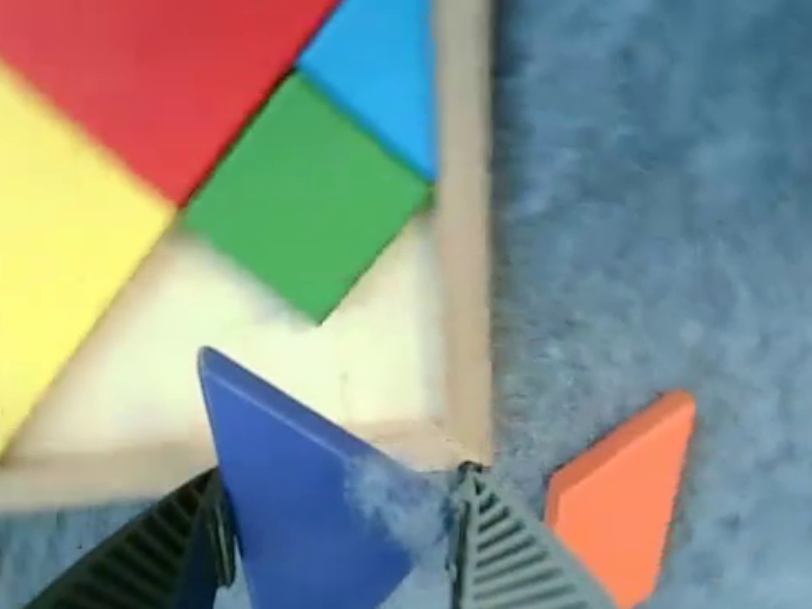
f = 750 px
Q: Can I get the width of the green wooden square?
A) 0.035 m B) 0.017 m C) 0.008 m D) 0.073 m
A: A) 0.035 m
Q: i need the depth for the green wooden square
A) 0.097 m B) 0.146 m C) 0.042 m D) 0.064 m
A: B) 0.146 m
Q: Which is nearer to us in this shot, the dark blue wooden triangle or the square wooden tray?
A) the dark blue wooden triangle B) the square wooden tray
A: A) the dark blue wooden triangle
